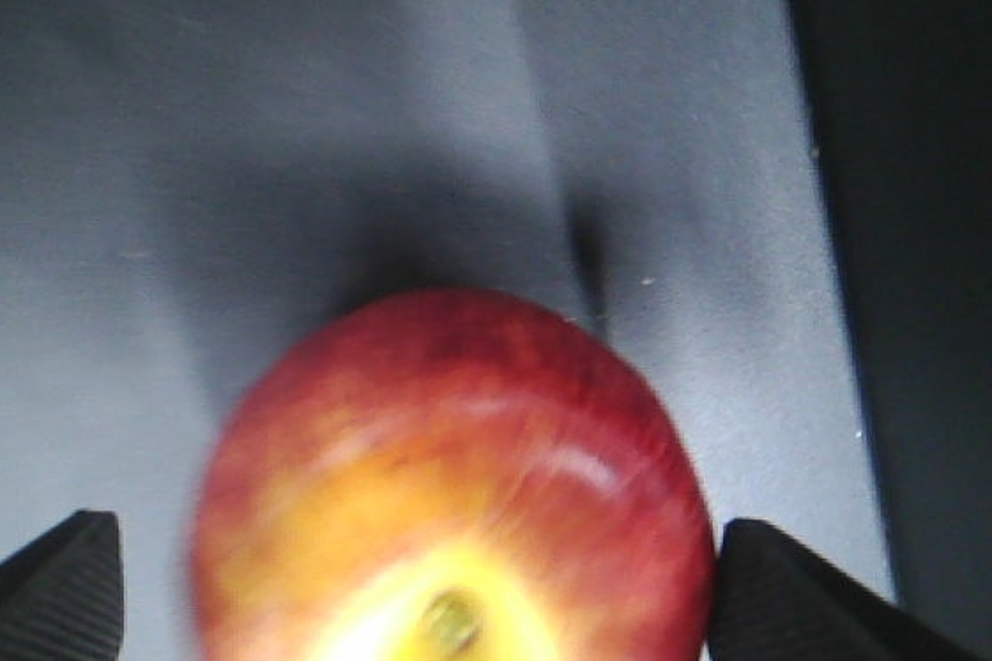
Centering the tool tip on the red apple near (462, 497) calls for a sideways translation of 0.003 m right.
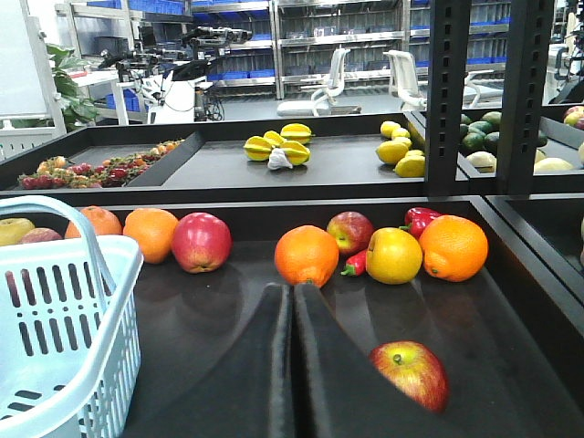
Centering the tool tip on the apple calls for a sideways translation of 0.104 m right.
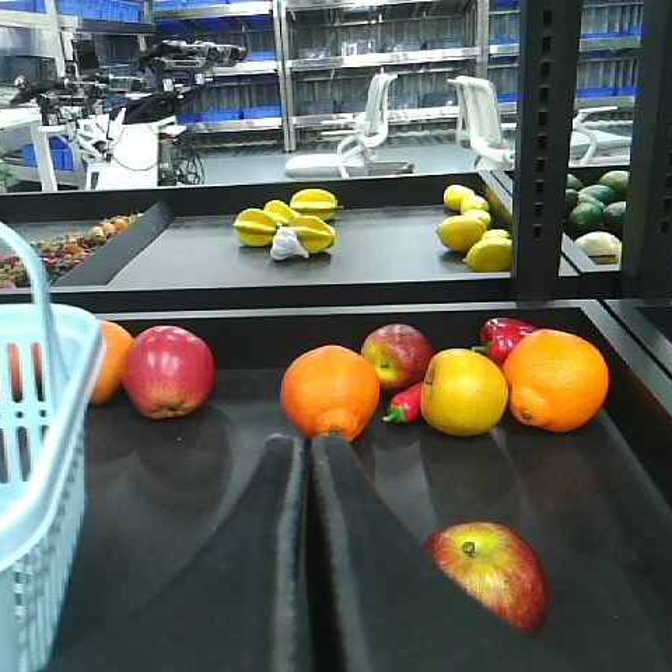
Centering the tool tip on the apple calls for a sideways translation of 0.104 m right.
